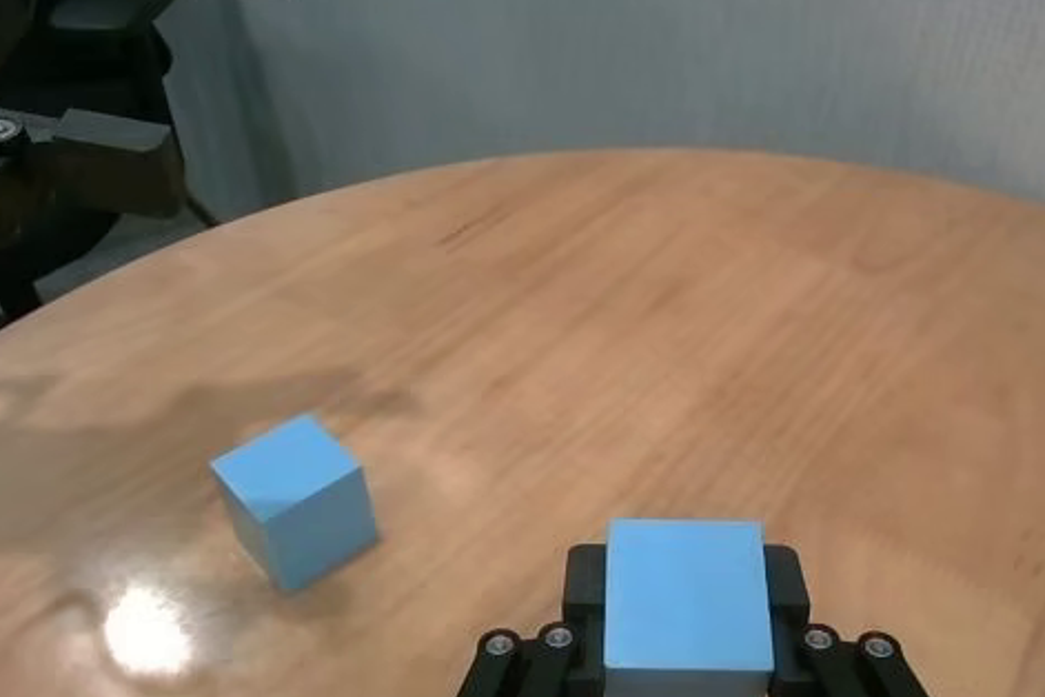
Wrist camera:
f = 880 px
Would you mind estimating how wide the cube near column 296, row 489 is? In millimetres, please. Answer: 40 mm
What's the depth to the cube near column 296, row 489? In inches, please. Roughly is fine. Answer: 9 in
